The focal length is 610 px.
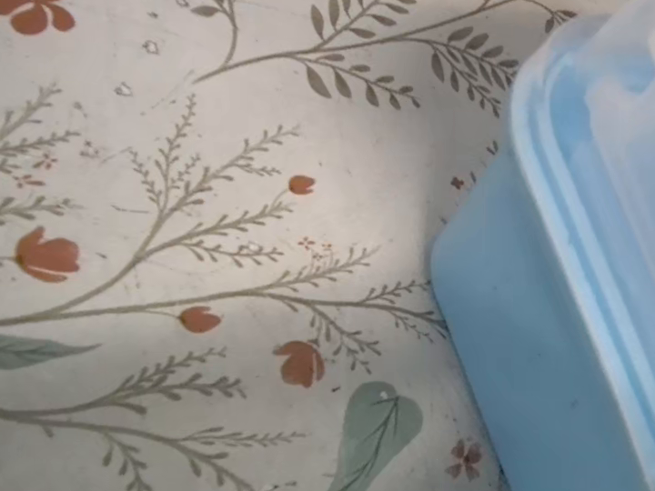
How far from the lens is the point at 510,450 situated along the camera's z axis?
152 millimetres

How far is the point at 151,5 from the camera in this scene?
7.65 inches

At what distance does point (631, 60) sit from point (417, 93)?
4.05 inches

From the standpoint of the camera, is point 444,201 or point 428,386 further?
point 444,201

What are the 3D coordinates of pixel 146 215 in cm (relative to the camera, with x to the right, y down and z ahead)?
(-3.9, -0.5, 17.1)

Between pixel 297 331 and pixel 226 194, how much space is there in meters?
0.04

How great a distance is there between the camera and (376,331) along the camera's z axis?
0.563 feet

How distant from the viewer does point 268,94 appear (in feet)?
0.63

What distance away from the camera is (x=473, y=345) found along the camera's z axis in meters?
0.16

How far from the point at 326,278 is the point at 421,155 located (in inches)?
2.01

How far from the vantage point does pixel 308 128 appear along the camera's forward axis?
0.19 metres

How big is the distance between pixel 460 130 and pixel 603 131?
97 mm

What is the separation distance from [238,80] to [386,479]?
109 millimetres

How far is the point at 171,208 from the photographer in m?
0.17

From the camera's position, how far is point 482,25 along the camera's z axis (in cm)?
22.7

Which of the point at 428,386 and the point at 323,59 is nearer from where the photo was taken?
the point at 428,386

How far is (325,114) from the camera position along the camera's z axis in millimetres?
195

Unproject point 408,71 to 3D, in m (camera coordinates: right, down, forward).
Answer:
(0.027, -0.052, 0.209)

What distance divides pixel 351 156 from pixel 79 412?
0.298 feet

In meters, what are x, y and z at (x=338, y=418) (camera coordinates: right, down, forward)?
(0.003, 0.041, 0.160)
